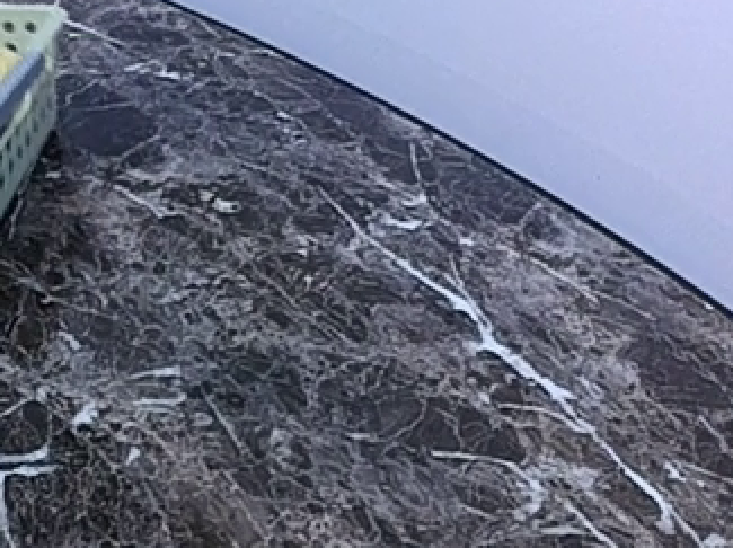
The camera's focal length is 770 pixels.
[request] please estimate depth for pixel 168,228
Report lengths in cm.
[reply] The depth is 42.3 cm.
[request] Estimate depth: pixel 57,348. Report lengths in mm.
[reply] Looks like 350 mm.
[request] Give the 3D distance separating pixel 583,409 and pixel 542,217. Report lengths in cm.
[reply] Around 15.1 cm.
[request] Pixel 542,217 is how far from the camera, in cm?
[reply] Its depth is about 49.4 cm.
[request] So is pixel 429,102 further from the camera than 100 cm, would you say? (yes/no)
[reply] no
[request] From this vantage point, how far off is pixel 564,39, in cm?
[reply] I'd estimate 48.4 cm.
